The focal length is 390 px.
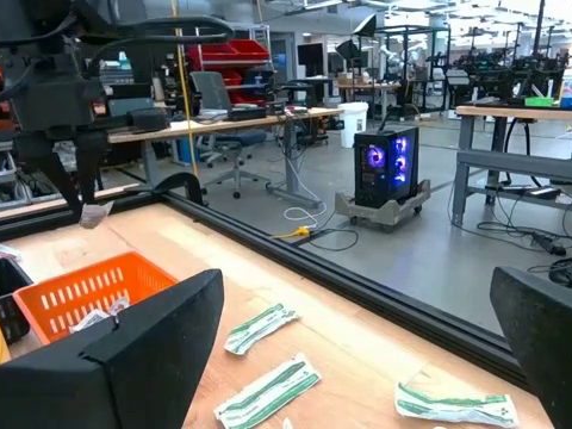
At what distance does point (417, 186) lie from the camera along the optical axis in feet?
8.150

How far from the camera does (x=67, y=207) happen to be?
688 mm

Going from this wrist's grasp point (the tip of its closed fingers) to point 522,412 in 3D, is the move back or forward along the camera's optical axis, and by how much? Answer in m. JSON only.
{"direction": "forward", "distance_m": 0.150}

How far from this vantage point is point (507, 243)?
6.428ft

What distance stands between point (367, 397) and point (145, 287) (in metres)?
0.248

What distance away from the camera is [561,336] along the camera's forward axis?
0.244 feet

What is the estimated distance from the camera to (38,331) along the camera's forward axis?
31.2cm

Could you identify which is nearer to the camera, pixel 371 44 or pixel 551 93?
pixel 551 93

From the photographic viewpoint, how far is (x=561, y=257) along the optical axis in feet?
5.877

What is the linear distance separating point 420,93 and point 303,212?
8.258ft

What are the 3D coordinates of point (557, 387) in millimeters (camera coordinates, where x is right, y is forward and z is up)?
(58, 77, -37)

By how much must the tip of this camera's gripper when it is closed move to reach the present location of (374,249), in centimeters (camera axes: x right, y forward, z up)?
(46.2, 194.4, -17.1)

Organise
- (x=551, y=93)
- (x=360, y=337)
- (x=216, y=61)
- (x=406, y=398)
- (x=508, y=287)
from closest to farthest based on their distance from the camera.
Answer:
(x=508, y=287), (x=406, y=398), (x=360, y=337), (x=551, y=93), (x=216, y=61)

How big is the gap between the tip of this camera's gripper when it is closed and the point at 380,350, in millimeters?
255

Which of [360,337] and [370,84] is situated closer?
[360,337]

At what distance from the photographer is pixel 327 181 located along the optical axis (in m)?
3.209

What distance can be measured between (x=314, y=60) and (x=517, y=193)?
9.018 feet

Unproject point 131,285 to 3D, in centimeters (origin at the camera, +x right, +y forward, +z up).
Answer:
(-16.3, 42.3, -7.6)

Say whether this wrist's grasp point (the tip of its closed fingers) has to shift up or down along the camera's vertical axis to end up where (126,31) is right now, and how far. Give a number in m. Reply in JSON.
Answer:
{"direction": "up", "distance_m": 0.171}

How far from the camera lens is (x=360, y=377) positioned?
30.7 centimetres

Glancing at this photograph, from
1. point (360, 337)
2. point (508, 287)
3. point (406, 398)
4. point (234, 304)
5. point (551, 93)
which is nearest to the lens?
point (508, 287)

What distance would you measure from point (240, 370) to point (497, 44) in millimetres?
4390

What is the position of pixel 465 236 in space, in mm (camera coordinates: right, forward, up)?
(1017, 2106, -125)

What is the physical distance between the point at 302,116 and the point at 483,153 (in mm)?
1103

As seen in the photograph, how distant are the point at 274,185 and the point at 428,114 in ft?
7.232

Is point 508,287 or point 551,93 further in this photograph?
point 551,93

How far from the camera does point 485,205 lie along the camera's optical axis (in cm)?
246.6
